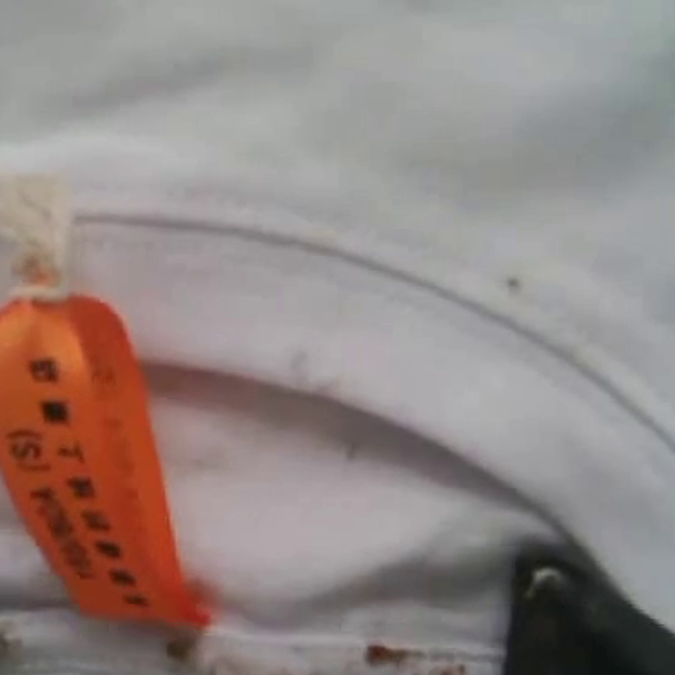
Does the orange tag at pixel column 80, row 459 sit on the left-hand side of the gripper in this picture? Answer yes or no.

yes

